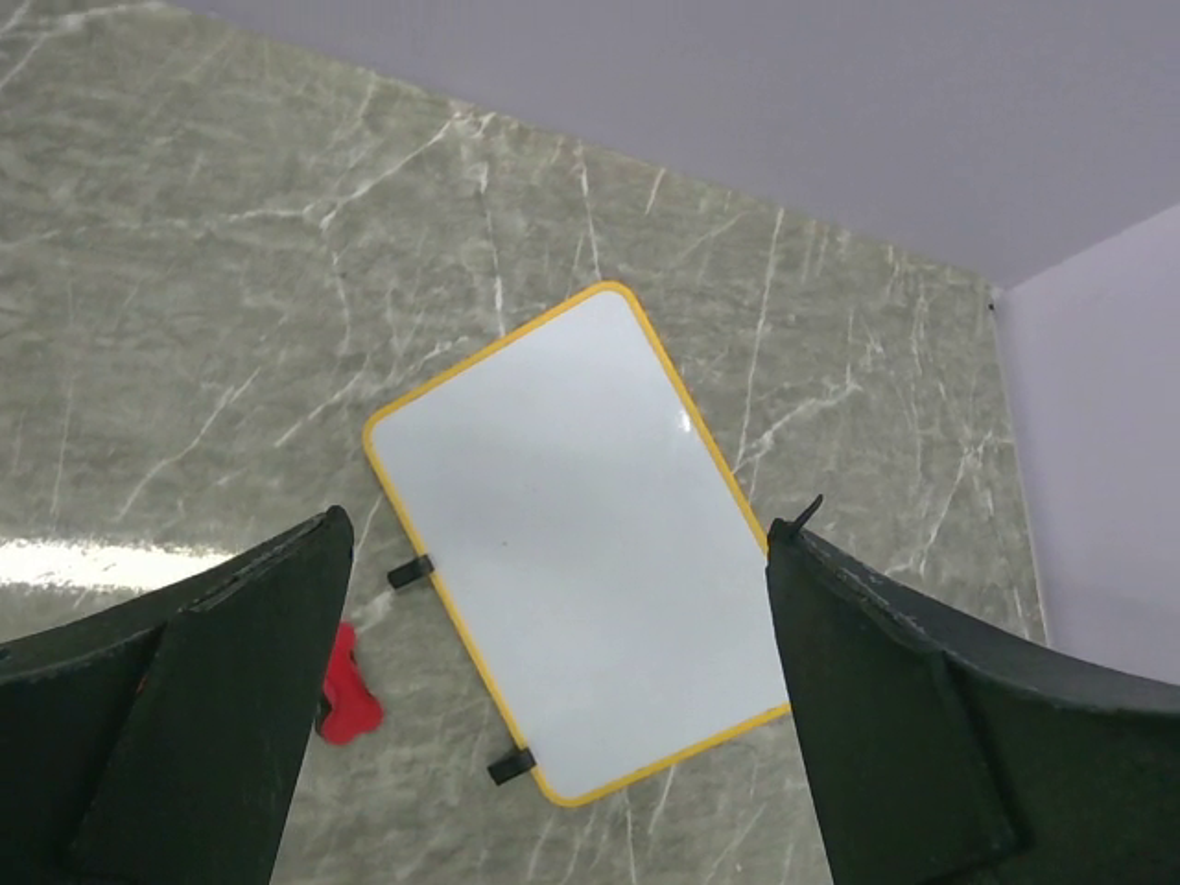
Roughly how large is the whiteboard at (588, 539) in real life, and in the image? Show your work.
Physical span ≈ 29.7 cm
Edges: (489, 347), (698, 750)
Span in the image = √((698 - 489)² + (750 - 347)²) = 454 px
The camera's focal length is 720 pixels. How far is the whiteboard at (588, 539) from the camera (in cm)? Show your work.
Depth = focal length × physical span / span in the image = 720 × 29.7 / 454 = 47.1 cm
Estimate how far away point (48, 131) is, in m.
0.485
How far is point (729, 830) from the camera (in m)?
0.560
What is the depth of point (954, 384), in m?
0.829
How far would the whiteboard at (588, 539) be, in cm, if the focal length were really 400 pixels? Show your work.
Depth = focal length × physical span / span in the image = 400 × 29.7 / 454 = 26.2 cm
